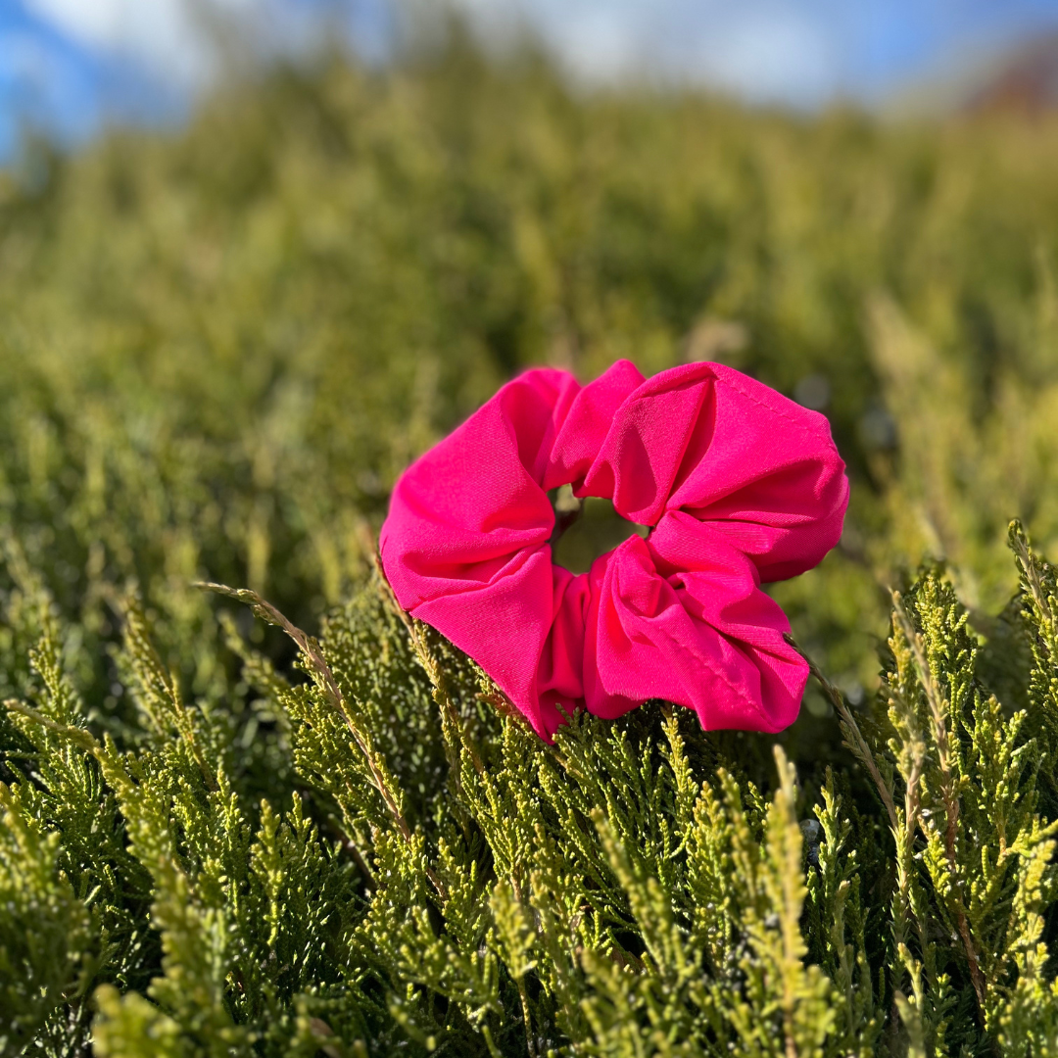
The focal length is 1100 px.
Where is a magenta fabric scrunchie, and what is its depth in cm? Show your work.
Pixel: (638, 593)
Edges: (381, 548), (838, 536)
Apparent size = sqrt((838 - 381)^2 + (548 - 536)^2) = 457 px
Actual size: about 11.2 cm
Depth = focal length * actual size / apparent size = 1100 * 11.2 / 457 = 27.0 cm
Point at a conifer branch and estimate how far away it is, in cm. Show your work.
Pixel: (947, 792)
Edges: (896, 592), (982, 1020)
Apparent size = sqrt((982 - 896)^2 + (1020 - 592)^2) = 437 px
Actual size: about 10.2 cm
Depth = focal length * actual size / apparent size = 1100 * 10.2 / 437 = 25.7 cm
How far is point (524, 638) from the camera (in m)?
0.259
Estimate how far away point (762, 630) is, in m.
0.254
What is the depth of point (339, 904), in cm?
28.1
